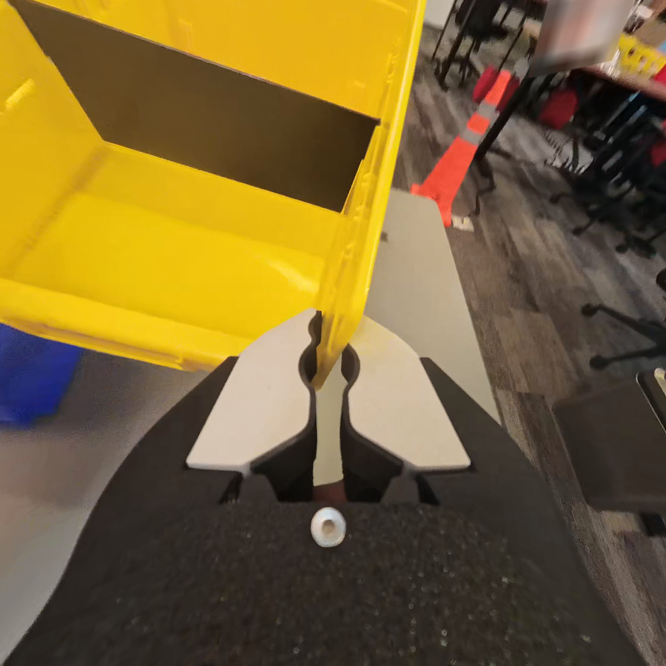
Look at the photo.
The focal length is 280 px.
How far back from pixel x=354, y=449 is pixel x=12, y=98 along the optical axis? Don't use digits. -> Eighty millimetres.
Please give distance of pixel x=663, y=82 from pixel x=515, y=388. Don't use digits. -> Two thousand five hundred twenty-two millimetres.
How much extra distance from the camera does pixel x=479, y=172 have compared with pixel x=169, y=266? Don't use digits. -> Two thousand one hundred sixty-seven millimetres.
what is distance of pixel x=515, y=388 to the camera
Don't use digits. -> One thousand two hundred sixty-seven millimetres.
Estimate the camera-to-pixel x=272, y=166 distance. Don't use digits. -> Two hundred millimetres.
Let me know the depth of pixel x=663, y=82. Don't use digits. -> One thousand nine hundred twenty-nine millimetres.
